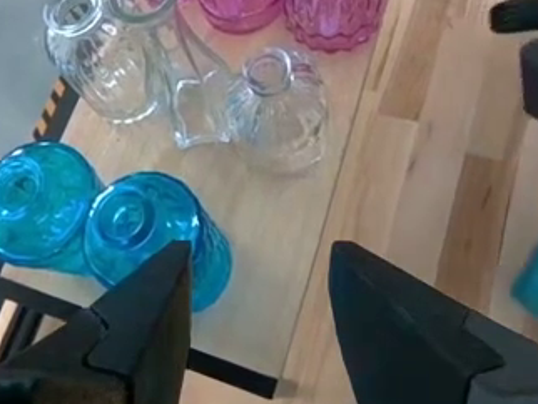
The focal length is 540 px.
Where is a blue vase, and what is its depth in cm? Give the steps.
Location: (39, 191)
Edge pixels: (27, 266), (46, 143)
Size in the image = sqrt((46 - 27)**2 + (266 - 143)**2) = 124 px
Actual size ~ 6.6 cm
Depth = focal length * actual size / size in the image = 540 * 6.6 / 124 = 28.7 cm
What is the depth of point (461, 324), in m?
0.07
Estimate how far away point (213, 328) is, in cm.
31.9
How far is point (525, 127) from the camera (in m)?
0.47
